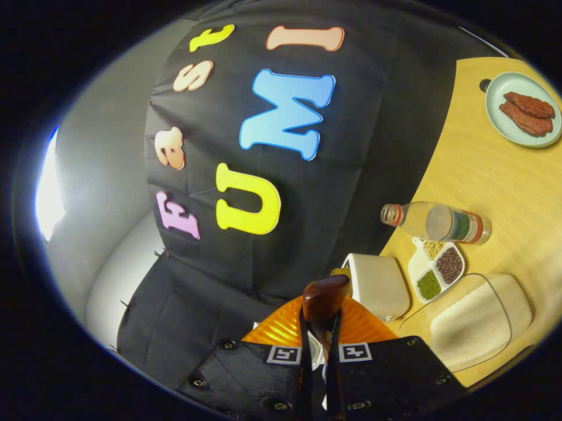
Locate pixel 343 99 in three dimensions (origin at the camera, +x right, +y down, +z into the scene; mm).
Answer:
(173, -393, 461)

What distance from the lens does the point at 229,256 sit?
3.032ft

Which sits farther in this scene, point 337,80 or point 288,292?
point 288,292

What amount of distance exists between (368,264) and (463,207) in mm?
300

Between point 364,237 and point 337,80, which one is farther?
point 364,237

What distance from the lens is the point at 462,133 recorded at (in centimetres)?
24.9

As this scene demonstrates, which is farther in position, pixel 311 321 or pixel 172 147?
pixel 172 147

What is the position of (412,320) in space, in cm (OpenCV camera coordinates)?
(31.0, 31.8, 30.4)

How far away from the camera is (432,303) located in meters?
0.263

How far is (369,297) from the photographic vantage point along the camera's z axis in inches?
13.83

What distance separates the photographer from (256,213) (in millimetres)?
792

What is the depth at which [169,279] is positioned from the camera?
3.386 ft

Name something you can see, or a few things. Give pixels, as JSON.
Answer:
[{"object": "clear rectangular rice tray", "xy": [477, 324]}]

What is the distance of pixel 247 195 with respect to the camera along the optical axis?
77.1 centimetres

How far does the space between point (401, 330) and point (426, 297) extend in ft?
0.472

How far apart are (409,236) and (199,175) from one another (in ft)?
2.849

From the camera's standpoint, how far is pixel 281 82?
0.489m

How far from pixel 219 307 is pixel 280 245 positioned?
66.3 centimetres
